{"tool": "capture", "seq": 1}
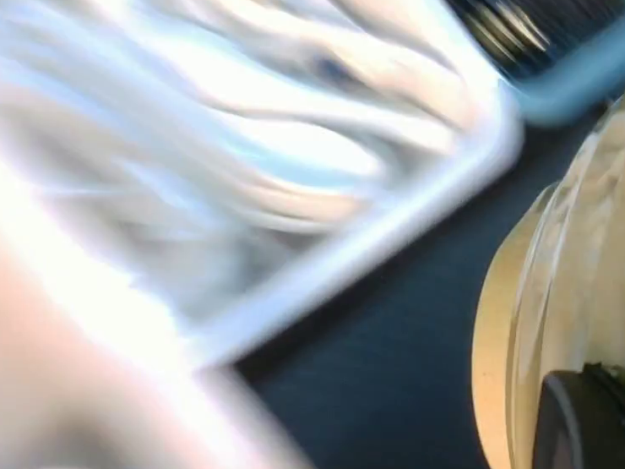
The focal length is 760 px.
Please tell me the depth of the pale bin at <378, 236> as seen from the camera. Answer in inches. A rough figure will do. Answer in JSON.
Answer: {"value_in": 15}
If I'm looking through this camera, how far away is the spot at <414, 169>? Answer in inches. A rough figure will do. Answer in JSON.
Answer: {"value_in": 15}
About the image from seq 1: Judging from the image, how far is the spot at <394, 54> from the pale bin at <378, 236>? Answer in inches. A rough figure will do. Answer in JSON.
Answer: {"value_in": 4}
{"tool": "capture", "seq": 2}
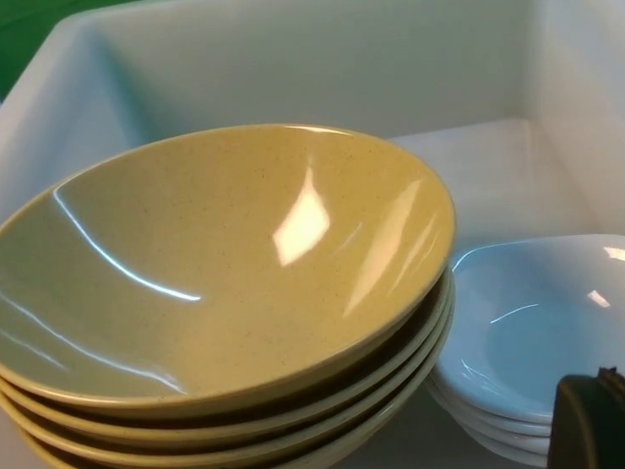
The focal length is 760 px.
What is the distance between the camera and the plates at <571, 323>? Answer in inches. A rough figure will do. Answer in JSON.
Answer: {"value_in": 16}
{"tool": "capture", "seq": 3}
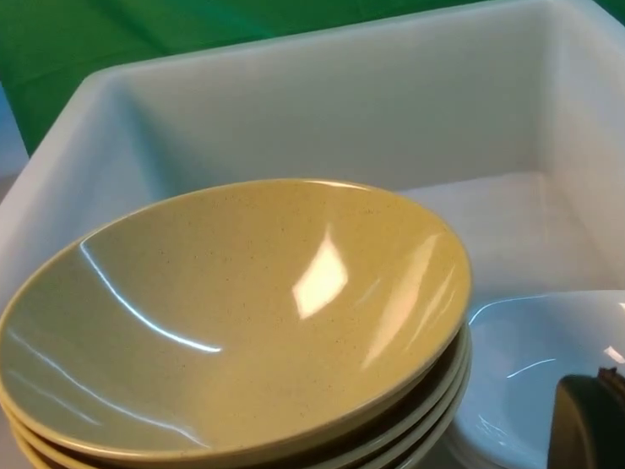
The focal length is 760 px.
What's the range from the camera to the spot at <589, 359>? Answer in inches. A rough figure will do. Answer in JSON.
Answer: {"value_in": 16}
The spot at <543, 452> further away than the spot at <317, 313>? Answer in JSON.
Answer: {"value": false}
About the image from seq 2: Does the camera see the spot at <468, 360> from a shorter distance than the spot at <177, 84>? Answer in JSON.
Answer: {"value": true}
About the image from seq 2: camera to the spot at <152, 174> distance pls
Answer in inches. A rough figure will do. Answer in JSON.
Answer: {"value_in": 17}
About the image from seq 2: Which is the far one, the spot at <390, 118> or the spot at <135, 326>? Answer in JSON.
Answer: {"value": "spot at <390, 118>"}
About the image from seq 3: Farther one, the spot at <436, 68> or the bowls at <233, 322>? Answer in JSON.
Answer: {"value": "spot at <436, 68>"}
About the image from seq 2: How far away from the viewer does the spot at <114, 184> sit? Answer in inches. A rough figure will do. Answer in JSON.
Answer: {"value_in": 17}
